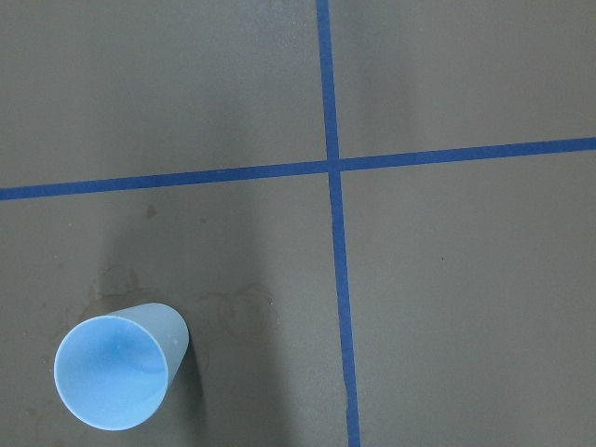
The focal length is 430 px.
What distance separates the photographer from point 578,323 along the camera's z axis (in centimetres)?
34.9

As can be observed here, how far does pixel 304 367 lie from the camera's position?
359mm

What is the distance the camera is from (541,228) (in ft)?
1.137

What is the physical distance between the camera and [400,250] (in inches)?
13.86

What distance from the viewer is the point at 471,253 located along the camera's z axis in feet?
1.147

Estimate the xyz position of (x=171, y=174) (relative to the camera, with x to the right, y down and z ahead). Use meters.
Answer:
(-0.105, -0.039, 0.357)

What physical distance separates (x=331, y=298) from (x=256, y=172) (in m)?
0.121

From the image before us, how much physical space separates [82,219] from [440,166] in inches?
11.83

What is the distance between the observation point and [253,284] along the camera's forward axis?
14.10 inches

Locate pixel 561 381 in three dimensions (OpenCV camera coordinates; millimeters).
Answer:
(216, 131, 351)

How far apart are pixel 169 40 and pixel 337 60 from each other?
13.9 cm

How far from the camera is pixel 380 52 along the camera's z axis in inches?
13.61

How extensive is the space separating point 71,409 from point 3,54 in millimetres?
292

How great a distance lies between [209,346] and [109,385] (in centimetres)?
8.0

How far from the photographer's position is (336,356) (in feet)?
1.174

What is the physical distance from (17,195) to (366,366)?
32.8 centimetres

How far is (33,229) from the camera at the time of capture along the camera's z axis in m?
0.364

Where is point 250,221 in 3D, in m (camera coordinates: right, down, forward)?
(-0.040, -0.001, 0.356)
